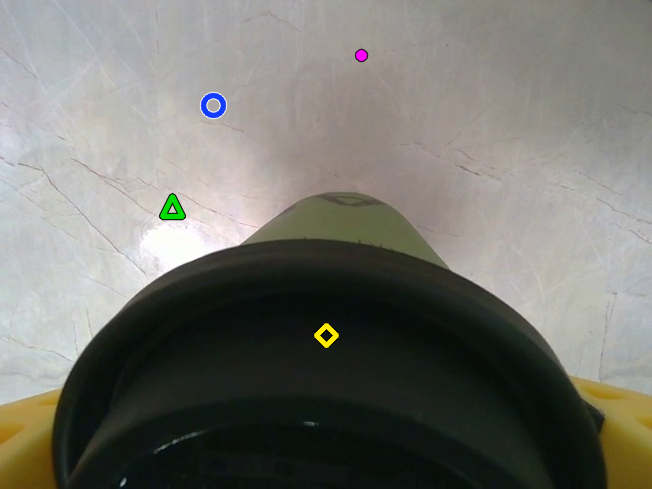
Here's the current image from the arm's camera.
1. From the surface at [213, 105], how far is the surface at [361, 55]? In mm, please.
57
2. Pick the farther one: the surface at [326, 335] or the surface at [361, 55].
surface at [361, 55]
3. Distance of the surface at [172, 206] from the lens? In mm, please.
165
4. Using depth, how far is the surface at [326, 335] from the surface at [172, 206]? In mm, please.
132
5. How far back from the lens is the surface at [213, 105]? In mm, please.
150
